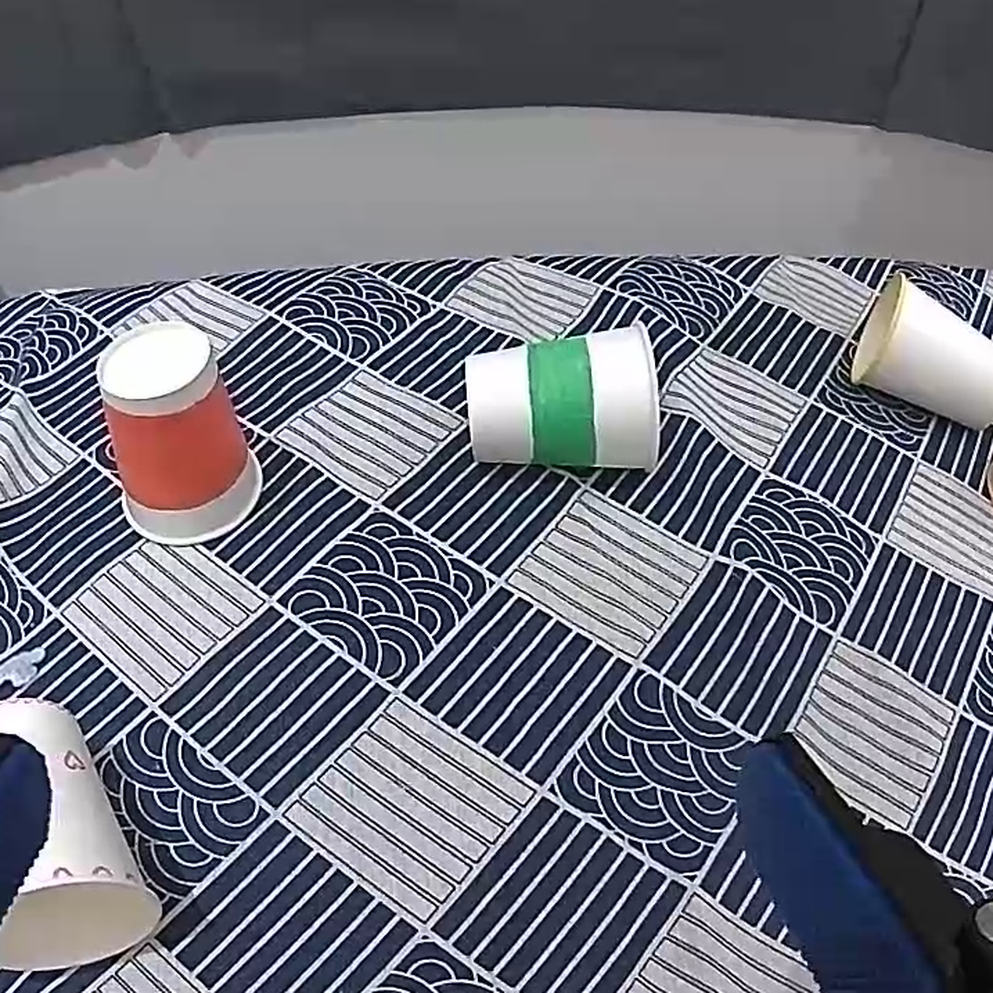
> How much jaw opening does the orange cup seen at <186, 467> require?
Approx. 0.058 meters.
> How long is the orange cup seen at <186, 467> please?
Approx. 0.107 meters.
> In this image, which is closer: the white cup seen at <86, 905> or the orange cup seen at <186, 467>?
The white cup.
